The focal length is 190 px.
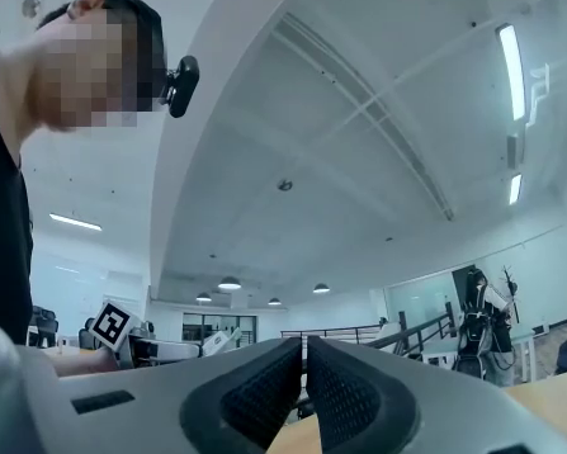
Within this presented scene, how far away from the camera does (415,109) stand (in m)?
1.97

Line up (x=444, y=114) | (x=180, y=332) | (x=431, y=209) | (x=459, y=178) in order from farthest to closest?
1. (x=180, y=332)
2. (x=431, y=209)
3. (x=459, y=178)
4. (x=444, y=114)

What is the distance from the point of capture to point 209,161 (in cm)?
291.8

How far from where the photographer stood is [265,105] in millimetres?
2202

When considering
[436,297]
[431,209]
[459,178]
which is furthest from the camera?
[436,297]

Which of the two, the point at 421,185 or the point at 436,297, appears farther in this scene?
the point at 436,297

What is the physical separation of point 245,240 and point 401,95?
4385mm

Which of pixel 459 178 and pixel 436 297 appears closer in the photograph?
pixel 459 178

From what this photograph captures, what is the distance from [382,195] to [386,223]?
4.338ft

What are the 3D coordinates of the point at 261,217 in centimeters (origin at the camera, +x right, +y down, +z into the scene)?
(-47.7, -21.2, 422.5)

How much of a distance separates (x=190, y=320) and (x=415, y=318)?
819.7 centimetres

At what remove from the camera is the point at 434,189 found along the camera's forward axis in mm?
3282

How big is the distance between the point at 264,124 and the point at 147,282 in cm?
452.5

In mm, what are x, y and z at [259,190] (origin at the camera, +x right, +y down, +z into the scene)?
(-448, -669, 3527)

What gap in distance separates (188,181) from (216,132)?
1.18 metres

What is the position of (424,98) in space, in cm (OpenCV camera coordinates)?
(170.9, -167.7, 180.3)

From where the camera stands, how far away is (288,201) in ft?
12.39

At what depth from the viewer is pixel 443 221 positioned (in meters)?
4.42

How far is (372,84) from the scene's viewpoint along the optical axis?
1.73 m

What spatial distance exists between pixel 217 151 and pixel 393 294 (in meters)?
7.10

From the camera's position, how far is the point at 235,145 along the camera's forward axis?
269.5cm

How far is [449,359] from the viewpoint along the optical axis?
87.15 inches
